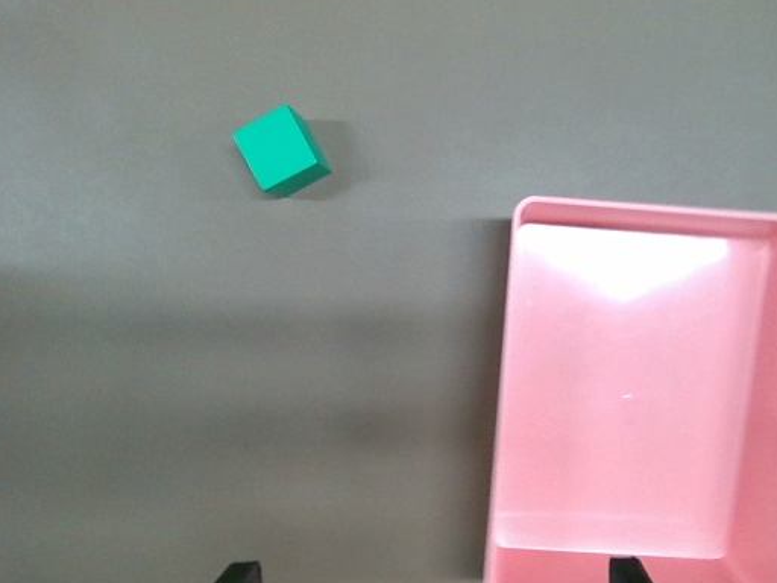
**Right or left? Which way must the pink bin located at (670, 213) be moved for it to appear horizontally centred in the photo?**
left

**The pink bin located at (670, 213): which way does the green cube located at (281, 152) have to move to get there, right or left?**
right

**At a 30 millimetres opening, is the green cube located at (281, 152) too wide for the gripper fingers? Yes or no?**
Yes

